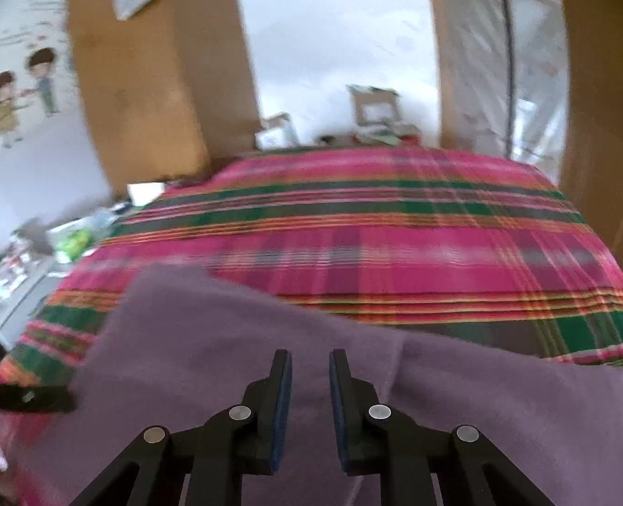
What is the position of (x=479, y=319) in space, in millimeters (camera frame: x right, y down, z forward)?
(125, 46, 180)

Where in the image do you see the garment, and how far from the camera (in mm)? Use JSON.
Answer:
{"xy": [498, 405], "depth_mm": 109}

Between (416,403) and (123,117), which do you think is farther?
(123,117)

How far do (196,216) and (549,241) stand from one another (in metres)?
0.469

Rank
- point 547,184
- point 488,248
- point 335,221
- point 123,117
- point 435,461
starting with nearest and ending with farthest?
point 435,461, point 488,248, point 335,221, point 547,184, point 123,117

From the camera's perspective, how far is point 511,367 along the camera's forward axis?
0.414ft

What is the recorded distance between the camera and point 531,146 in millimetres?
1277

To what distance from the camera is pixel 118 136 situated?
1127 millimetres

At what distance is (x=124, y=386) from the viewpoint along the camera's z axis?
0.461 feet

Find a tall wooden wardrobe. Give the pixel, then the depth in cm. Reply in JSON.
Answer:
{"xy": [139, 105], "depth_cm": 98.9}

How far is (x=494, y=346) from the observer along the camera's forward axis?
15.9 centimetres

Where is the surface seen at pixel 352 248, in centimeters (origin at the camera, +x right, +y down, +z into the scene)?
(3.9, -0.5, 27.2)

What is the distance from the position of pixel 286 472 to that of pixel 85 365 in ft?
0.594

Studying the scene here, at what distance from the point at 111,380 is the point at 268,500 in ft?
0.451

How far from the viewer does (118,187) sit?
53.78 inches

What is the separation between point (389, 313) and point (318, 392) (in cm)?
9.8

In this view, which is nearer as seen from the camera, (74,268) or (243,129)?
(74,268)

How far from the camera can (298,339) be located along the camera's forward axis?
0.478ft

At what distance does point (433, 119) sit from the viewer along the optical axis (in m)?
1.203
